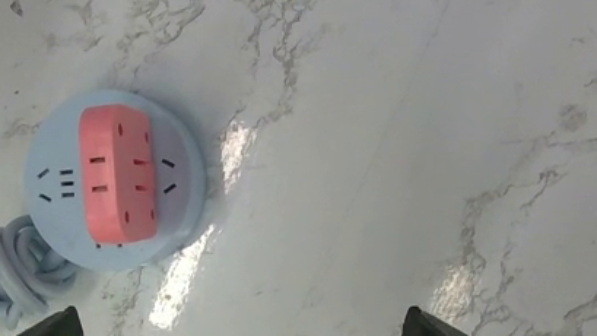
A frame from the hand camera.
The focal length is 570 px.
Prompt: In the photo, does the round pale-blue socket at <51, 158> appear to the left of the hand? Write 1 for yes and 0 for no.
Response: 1

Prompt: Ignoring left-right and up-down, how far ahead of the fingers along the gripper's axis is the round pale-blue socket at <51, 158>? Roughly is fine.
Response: 17 cm.

